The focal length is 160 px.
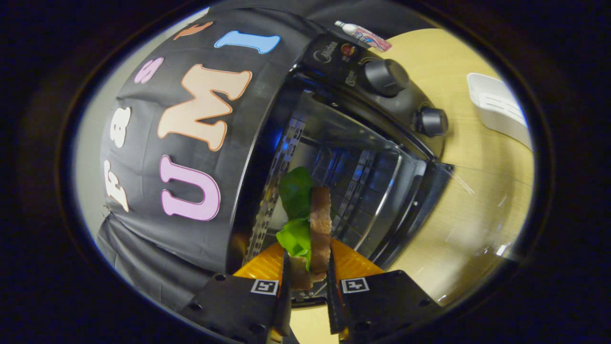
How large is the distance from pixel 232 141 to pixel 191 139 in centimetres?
16.7

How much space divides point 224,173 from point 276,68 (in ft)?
1.663

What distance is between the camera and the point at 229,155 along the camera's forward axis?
50.5 cm

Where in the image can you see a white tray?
[499,107]

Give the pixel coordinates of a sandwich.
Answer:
[319, 224]

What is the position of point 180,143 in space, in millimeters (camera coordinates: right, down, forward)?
(-485, -150, 422)

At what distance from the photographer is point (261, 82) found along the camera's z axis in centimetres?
45.2

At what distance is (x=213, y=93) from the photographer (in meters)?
0.405

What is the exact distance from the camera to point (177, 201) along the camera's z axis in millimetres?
481

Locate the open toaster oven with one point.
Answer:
[353, 157]

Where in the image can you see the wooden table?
(477,191)

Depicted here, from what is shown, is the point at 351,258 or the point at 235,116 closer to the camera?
the point at 351,258

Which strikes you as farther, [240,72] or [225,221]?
[225,221]

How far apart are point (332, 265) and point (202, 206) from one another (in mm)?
632

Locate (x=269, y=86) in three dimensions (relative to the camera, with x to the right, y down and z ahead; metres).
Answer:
(-0.144, -0.386, 0.467)

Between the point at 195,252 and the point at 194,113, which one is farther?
the point at 195,252

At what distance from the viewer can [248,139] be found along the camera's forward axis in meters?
0.509

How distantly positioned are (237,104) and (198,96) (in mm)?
176

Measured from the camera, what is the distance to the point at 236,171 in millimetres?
531

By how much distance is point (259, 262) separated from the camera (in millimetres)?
88

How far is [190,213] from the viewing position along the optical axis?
512 mm
